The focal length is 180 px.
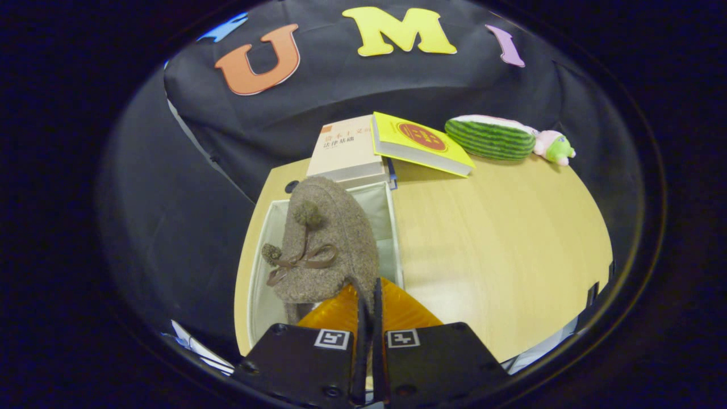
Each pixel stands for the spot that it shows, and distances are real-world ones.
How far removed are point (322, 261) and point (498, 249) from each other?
0.343 metres

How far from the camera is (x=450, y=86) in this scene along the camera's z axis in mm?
459

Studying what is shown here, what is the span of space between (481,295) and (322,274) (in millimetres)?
295

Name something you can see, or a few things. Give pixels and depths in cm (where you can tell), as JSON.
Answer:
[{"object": "green striped watermelon plush", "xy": [491, 136], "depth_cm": 36.4}, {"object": "brown woolly shoe", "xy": [326, 238], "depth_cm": 13.0}, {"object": "open white storage box", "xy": [392, 227]}, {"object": "yellow book", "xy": [420, 141], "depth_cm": 37.4}, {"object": "wooden table", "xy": [500, 243], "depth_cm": 29.5}, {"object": "beige book", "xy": [346, 150], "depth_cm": 39.1}]

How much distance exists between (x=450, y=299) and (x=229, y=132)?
0.940m

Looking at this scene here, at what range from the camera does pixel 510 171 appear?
0.410 meters

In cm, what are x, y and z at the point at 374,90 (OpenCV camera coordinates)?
(1.9, -44.1, 48.7)

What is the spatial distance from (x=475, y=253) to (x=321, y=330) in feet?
1.080

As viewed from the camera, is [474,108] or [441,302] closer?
[441,302]

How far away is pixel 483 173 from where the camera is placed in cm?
42.3

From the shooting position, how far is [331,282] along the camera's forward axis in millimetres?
112

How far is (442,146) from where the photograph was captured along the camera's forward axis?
39.8 centimetres

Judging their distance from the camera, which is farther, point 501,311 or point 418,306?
point 501,311

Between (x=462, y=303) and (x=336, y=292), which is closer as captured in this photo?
(x=336, y=292)

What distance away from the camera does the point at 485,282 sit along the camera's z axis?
0.257 m

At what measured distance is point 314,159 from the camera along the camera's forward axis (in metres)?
0.398

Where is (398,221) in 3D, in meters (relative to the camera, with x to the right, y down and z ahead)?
(0.063, 0.035, 0.384)

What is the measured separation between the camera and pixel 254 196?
840mm
